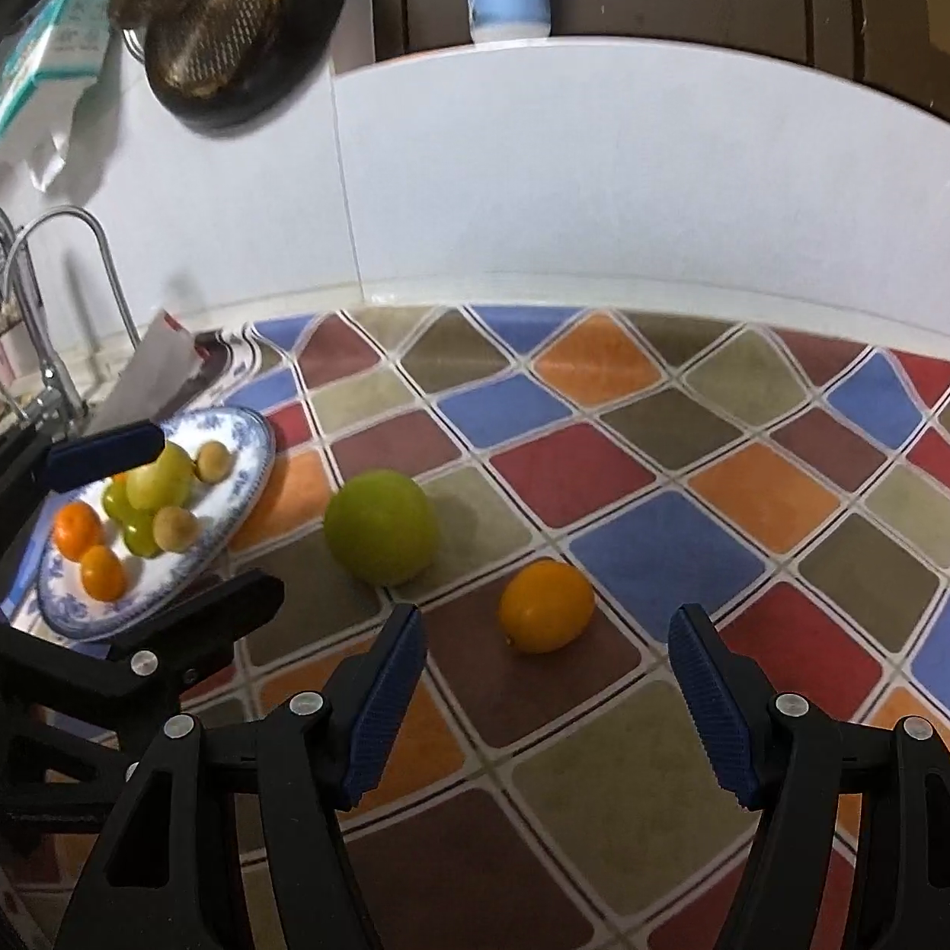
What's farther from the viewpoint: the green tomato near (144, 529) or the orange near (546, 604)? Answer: The green tomato, it's more distant.
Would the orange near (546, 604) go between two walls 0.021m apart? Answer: No
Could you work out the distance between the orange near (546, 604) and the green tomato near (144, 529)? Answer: I'd say 24cm.
